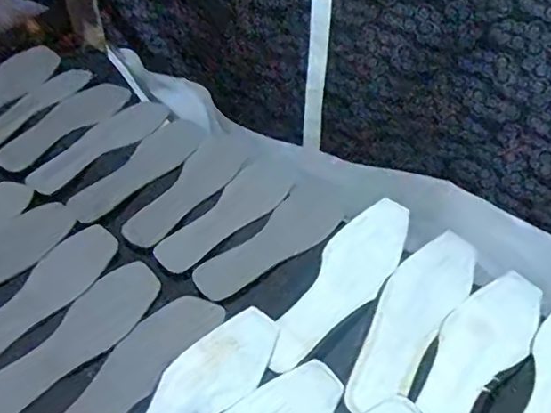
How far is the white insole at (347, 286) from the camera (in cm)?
64.5
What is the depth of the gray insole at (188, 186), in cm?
76.1
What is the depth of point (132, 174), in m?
0.79
